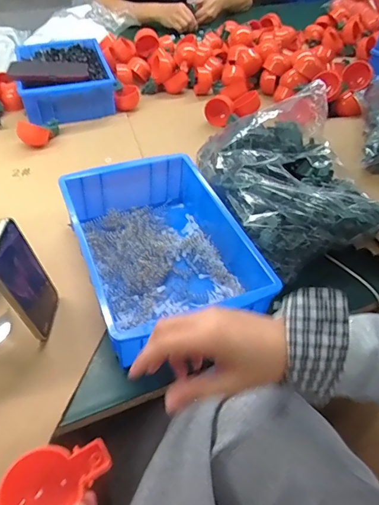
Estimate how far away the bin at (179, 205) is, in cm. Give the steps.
Edges: (58, 179), (133, 362)
Physical size ≈ 27.1 cm
Size in the image = √((133 − 58)² + (362 − 179)²) = 198 px
Focal length ≈ 400 px
Depth = focal length × physical size ÷ size in the image = 400 × 27.1 ÷ 198 = 54.7 cm
